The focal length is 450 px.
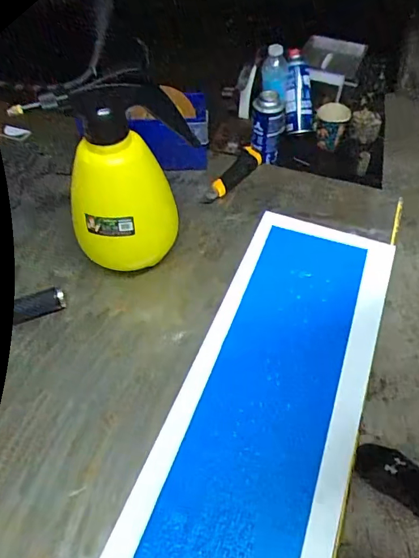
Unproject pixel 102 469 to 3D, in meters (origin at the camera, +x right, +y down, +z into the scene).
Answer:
(-0.113, 0.201, 0.477)

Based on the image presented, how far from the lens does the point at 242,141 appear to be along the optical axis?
1082mm

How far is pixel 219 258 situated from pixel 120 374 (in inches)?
9.10

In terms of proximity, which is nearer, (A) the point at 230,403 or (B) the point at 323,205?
(A) the point at 230,403

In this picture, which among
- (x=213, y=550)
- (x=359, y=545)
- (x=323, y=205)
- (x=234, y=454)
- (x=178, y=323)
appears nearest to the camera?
(x=213, y=550)

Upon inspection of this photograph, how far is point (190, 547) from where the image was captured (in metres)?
0.429

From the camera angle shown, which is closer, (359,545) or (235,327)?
(235,327)

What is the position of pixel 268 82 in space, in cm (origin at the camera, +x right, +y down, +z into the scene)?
(13.7, -45.7, 103.6)

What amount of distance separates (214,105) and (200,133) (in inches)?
13.44

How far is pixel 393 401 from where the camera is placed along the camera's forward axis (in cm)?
132.0

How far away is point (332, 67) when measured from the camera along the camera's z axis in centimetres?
115.8

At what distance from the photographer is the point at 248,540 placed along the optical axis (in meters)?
0.433

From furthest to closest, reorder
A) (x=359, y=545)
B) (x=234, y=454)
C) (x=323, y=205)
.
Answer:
(x=359, y=545)
(x=323, y=205)
(x=234, y=454)

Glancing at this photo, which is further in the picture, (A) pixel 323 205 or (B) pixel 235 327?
(A) pixel 323 205

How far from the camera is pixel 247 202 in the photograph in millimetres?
737

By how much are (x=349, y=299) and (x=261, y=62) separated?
67.1 centimetres

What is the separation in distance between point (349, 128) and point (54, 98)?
0.833 metres

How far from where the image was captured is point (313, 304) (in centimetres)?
59.9

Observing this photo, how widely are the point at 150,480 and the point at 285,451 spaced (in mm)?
144

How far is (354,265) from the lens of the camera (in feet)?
2.081

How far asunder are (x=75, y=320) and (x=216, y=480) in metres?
0.278

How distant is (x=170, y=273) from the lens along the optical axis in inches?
24.99

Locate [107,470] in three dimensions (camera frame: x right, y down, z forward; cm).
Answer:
(-10.7, 20.1, 47.5)
